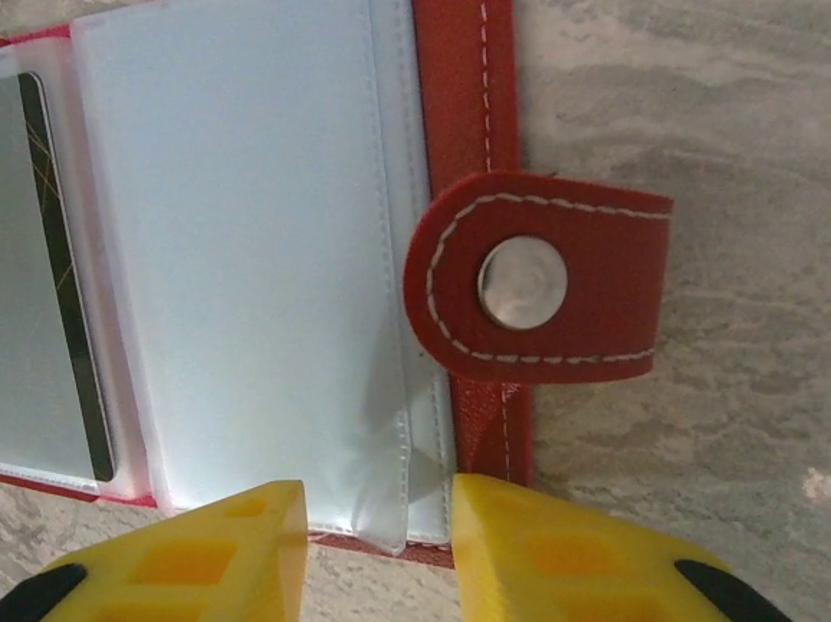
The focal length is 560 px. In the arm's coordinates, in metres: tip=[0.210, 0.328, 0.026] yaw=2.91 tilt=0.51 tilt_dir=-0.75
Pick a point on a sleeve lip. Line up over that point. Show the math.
Sleeve lip: at (361, 499)
Where the gripper would land: (399, 480)
Gap right in the image ≈ -0.008 m
Gap up in the image ≈ -0.005 m
Image right, in the arm's axes = (cos(yaw), sin(yaw)) = (cos(2.91), sin(2.91)) = (-0.973, 0.230)
Image up, in the arm's axes = (-sin(yaw), cos(yaw)) = (-0.230, -0.973)
Move = gap right · image right + gap up · image up = -0.008 · (-0.973, 0.230) + (-0.005) · (-0.230, -0.973) = (0.009, 0.003) m
New position = tip + move = (0.210, 0.328) + (0.009, 0.003) = (0.219, 0.331) m
Length of the move = √(0.009² + 0.003²) = 0.009 m
Already lined up (within 0.02 m)? 0.009 < 0.02, so yes
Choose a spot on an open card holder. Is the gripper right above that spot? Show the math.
Open card holder: at (466, 33)
Where the gripper would land: (399, 480)
Gap right in the image ≈ 0.011 m
Gap up in the image ≈ 0.074 m
Image right, in the arm's axes = (cos(yaw), sin(yaw)) = (cos(2.91), sin(2.91)) = (-0.973, 0.230)
Image up, in the arm's axes = (-sin(yaw), cos(yaw)) = (-0.230, -0.973)
Move = gap right · image right + gap up · image up = 0.011 · (-0.973, 0.230) + 0.074 · (-0.230, -0.973) = (-0.028, -0.069) m
New position = tip + move = (0.210, 0.328) + (-0.028, -0.069) = (0.182, 0.259) m
Length of the move = √((-0.028)² + (-0.069)²) = 0.074 m
Lined up (within 0.02 m)? 0.074 ≥ 0.02, so no
